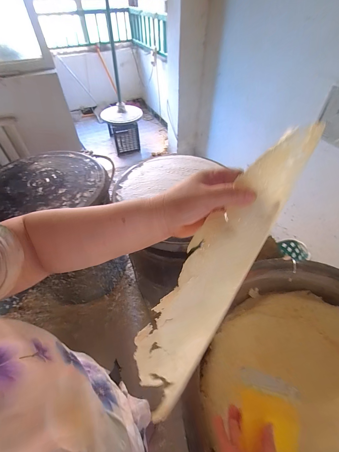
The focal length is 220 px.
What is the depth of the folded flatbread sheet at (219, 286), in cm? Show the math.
Edge pixels: (318, 122), (153, 422)
Actual size ≈ 38.3 cm
Size in pixels = sqrt((318 - 153)^2 + (422 - 122)^2) = 342 px
Depth = focal length * actual size / size in pixels = 220 * 38.3 / 342 = 24.6 cm
